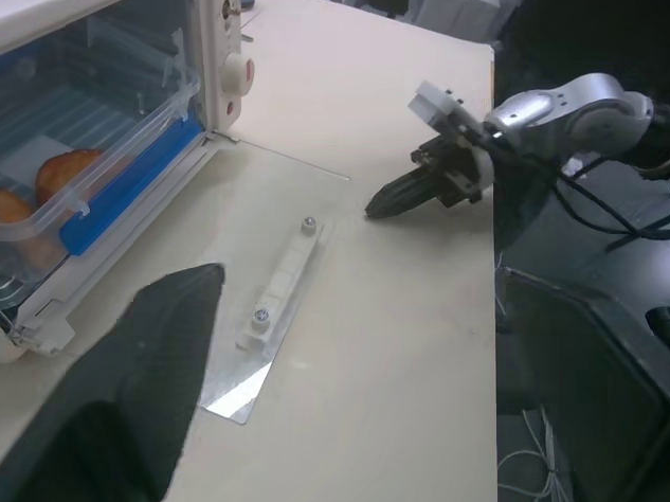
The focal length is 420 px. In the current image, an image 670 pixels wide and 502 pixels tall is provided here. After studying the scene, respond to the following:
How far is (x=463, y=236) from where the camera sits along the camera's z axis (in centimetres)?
37.9

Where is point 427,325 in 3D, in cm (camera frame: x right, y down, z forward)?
(7.0, 5.7, 31.6)

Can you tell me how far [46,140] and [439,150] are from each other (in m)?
0.322

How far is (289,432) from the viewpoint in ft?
0.835

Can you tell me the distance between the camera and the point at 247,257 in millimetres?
331

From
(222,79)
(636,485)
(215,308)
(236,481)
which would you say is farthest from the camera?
(222,79)

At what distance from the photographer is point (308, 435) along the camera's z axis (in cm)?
25.4

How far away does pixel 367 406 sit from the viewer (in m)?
0.271

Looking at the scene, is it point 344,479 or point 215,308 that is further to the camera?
point 344,479

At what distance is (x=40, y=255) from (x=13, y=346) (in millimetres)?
54

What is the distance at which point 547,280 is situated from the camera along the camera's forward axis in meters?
0.086

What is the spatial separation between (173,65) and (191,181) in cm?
9.7

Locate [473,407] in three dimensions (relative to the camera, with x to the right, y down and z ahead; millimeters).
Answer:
(94, 106, 279)

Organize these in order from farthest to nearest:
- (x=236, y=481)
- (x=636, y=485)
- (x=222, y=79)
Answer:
(x=222, y=79), (x=236, y=481), (x=636, y=485)

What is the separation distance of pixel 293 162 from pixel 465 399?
0.863 feet

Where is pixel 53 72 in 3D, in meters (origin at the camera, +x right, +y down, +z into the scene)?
(-0.241, -0.153, 0.354)

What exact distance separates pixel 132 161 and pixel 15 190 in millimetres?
85

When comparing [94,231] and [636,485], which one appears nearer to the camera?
[636,485]

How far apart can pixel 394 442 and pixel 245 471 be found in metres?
0.091

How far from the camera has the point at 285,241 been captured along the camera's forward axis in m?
0.348

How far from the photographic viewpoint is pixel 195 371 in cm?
8.1

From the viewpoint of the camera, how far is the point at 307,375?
0.278m

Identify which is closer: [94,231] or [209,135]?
[94,231]
